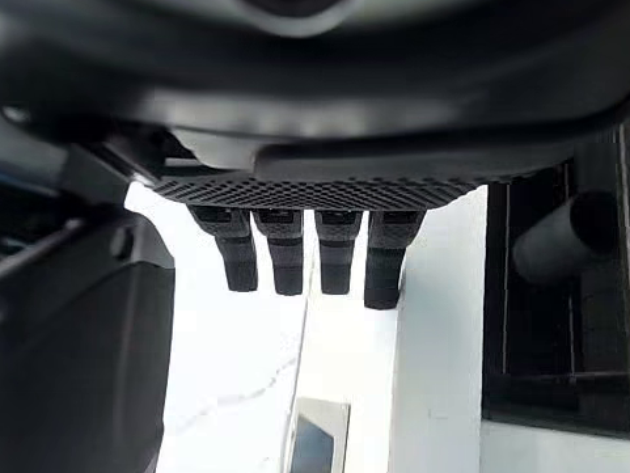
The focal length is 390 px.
Pixel (113,416) is at a depth of 0.063 m.
Pixel (330,375) sits deeper in the scene than pixel (97,468), by 0.084 m.
Along the camera's viewing axis, pixel (396,182) is 0.076 m out.
From the viewpoint of this photo, pixel (388,163) is 0.062 m away.
The camera is separated from pixel (381,173) by 0.066 m.
The z-distance from the camera to pixel (400,353) is 0.123 m.
The distance of pixel (388,163) from pixel (113,416) is about 0.060 m.
